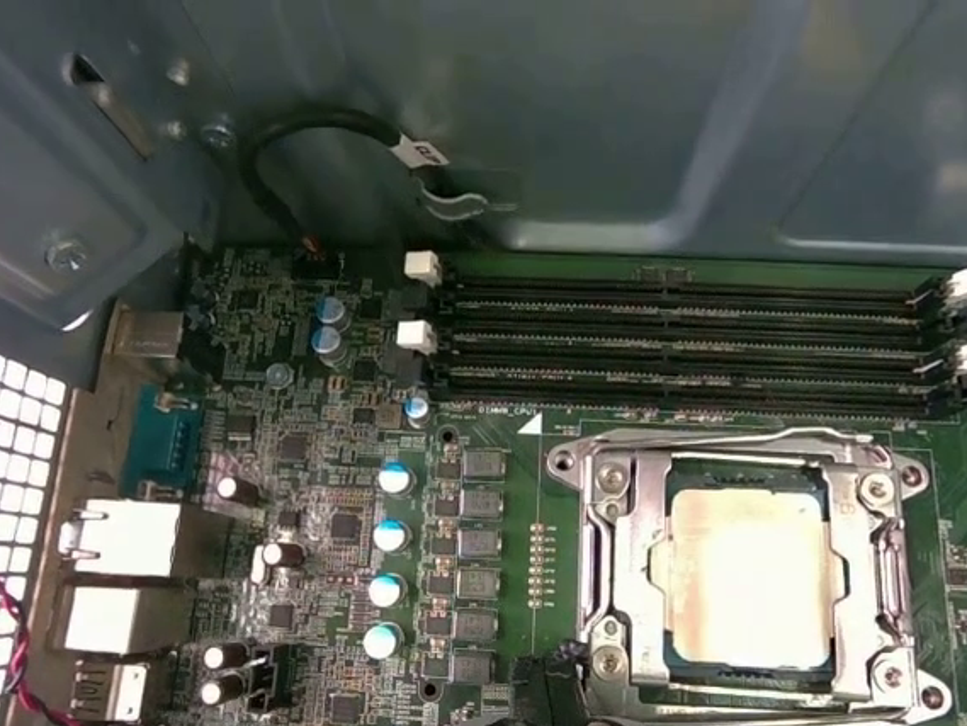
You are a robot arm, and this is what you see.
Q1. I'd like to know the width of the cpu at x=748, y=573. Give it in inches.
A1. Approx. 1.8 inches.

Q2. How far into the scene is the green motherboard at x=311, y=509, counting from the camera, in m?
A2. Approx. 0.185 meters.

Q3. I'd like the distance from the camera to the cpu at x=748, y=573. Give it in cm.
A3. Approx. 17.0 centimeters.

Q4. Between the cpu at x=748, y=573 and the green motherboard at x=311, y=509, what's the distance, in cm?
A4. Approx. 11.7 centimeters.

